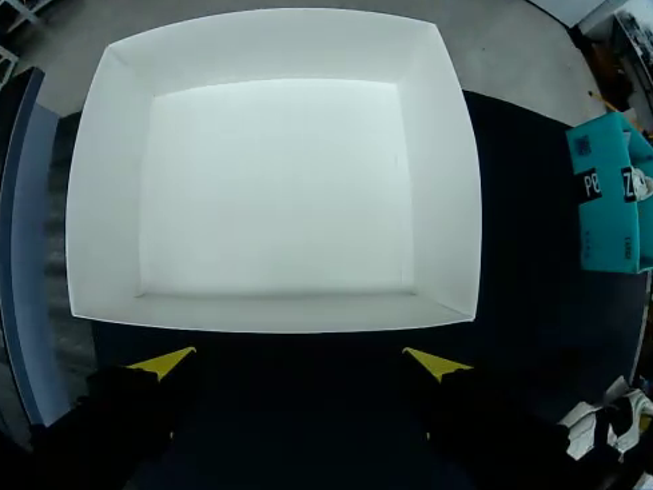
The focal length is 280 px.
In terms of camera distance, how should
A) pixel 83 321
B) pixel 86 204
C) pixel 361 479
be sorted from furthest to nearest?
pixel 361 479 → pixel 83 321 → pixel 86 204

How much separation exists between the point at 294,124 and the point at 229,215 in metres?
0.145

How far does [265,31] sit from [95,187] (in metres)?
0.253

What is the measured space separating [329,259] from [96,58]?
1.803ft

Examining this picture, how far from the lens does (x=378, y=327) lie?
0.685 feet

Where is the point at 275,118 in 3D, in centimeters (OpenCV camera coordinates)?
(-6.4, -16.8, 34.2)

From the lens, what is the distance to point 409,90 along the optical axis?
32.4cm

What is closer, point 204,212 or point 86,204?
point 86,204

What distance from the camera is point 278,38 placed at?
0.256 metres

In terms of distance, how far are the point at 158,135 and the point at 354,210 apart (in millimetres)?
293

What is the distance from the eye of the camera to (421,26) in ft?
0.736

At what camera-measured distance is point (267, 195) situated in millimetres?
341

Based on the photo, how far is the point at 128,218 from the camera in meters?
0.295

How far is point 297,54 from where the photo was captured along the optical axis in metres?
0.290

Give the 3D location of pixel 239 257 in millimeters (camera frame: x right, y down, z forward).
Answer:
(-107, 15, 337)

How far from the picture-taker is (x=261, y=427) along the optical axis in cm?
33.7

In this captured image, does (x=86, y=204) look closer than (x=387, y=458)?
Yes
